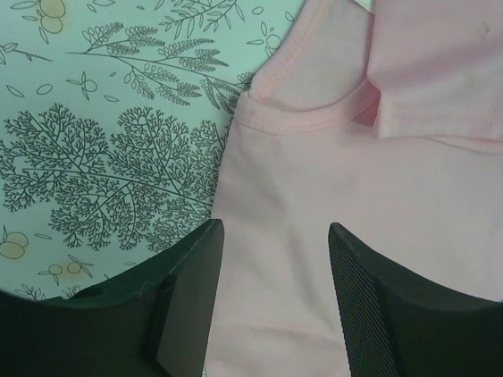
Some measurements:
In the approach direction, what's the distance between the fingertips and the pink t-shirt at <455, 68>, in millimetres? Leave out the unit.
128
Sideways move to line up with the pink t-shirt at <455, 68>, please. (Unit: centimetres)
12.0 right
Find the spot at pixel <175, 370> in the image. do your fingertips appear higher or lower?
higher
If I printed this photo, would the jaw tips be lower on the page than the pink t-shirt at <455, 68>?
yes
